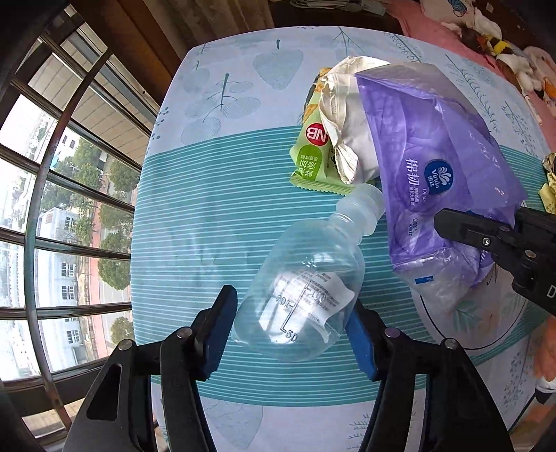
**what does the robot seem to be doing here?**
It seems to be picking up or clearing items from a cluttered table.

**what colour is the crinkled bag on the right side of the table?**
Purple

**Tell me which of the spot at column 122, row 144 and the spot at column 324, row 200 is more distant from the lens.**
the spot at column 122, row 144

**What depth does the camera see the green snack packet near column 313, row 156 at (cm)?**
approximately 14.5 cm

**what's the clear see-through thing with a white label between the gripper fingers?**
A plastic bottle

